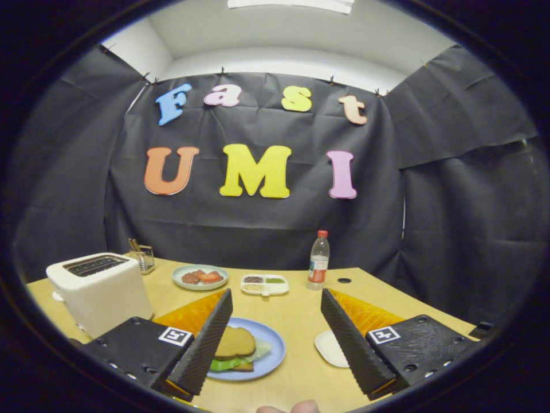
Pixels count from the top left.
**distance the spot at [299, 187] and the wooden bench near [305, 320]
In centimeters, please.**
Just about 73.7 cm.

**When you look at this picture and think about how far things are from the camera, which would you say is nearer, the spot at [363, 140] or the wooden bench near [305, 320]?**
Pretty sure it's the wooden bench near [305, 320].

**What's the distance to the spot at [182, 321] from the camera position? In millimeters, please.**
About 77 mm.

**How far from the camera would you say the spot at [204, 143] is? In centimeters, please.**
89.7 cm, roughly.

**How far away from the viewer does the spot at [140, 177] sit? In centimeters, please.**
79.9 cm from the camera.

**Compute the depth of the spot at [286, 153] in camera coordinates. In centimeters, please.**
I'd say 95.7 cm.

